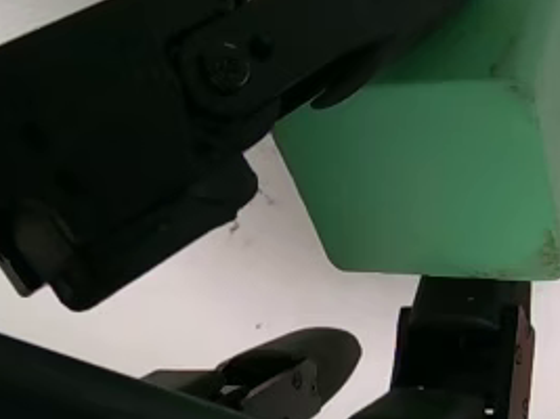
If I'm looking through this camera, how far away is the surface at (36,145) in cm? Answer: 8.1
Distance of the surface at (135,309) from the lens in cm? Answer: 34.8
What distance is the surface at (59,72) from the camera at in cm? Answer: 8.3
what is distance of the surface at (523,55) to the camera
Measure in cm. Answer: 11.4
